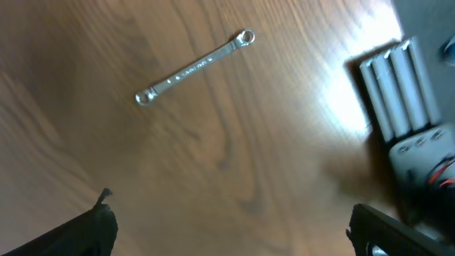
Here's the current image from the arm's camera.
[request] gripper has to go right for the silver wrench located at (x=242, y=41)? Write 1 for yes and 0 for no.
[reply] 1
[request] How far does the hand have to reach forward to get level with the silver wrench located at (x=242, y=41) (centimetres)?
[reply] 22.8
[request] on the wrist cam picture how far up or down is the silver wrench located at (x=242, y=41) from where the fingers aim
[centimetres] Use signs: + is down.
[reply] -5.3
